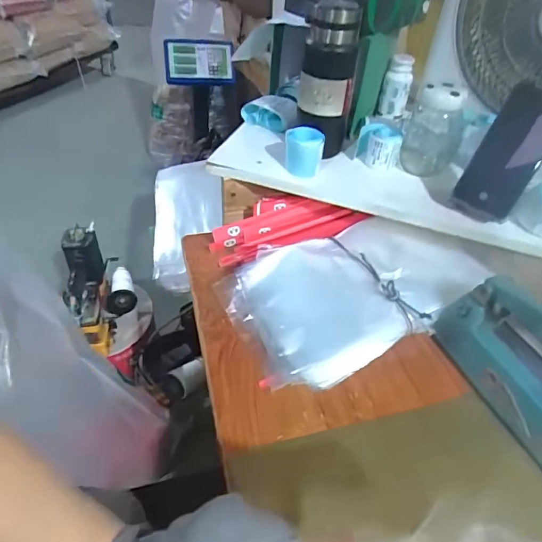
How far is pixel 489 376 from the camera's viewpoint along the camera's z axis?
20.28 inches

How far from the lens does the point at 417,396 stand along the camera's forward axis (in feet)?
1.851

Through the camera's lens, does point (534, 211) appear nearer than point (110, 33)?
Yes

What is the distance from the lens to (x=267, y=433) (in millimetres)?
480

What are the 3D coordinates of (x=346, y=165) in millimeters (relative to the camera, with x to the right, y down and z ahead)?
(123, -170, 686)

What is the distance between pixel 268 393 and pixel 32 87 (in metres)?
2.073

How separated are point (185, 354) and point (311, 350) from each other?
1.826ft

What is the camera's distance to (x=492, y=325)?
51.2 centimetres

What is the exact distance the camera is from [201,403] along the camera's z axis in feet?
3.477

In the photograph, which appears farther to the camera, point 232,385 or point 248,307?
point 248,307

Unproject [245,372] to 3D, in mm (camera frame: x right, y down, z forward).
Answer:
(-32, 125, 525)

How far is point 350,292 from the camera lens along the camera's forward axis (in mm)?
577

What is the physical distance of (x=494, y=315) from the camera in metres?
0.510

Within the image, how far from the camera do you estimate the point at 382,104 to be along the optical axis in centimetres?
77.0

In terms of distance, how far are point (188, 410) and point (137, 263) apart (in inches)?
27.35

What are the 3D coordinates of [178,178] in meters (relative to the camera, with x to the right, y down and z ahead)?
(-0.254, -0.253, 1.162)

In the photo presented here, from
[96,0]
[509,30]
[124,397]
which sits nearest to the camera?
[509,30]

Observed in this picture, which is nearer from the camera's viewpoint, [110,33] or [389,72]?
[389,72]

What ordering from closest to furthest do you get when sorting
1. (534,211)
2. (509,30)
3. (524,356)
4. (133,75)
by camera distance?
(524,356), (534,211), (509,30), (133,75)

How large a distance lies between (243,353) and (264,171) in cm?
29.2

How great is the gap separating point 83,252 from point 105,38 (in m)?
1.780

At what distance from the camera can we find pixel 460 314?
53.8 cm

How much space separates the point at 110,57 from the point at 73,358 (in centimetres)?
205.8
